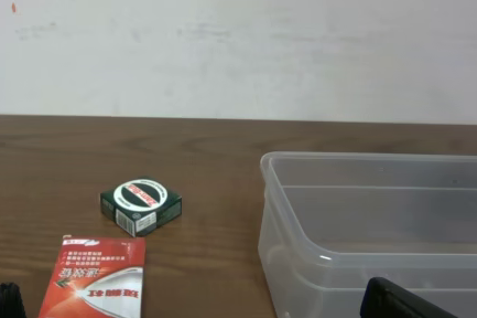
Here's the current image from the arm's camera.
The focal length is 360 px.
Turning the camera which way, left or right, would fail to move the dark green Zam-Buk box @ [141, 204] toward the centre of the frame? -> Right.
Because of the container @ [415, 220], which side of the frame is the risky lane, left or right? -> Right.
